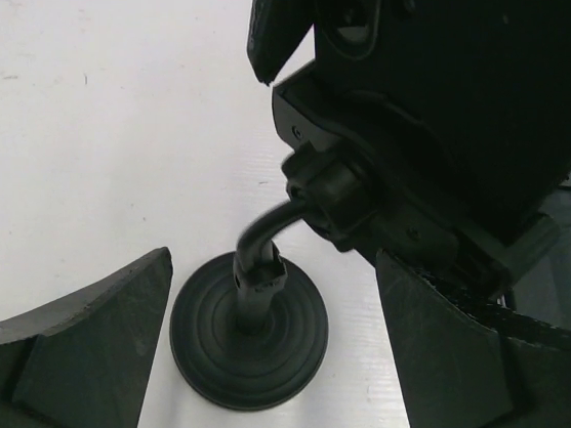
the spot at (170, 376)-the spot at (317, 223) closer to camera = the spot at (317, 223)
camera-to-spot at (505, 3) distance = 7.1 centimeters
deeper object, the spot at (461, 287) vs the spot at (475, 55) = the spot at (461, 287)
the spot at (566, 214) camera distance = 35.0 centimeters
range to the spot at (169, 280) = 14.5 centimeters
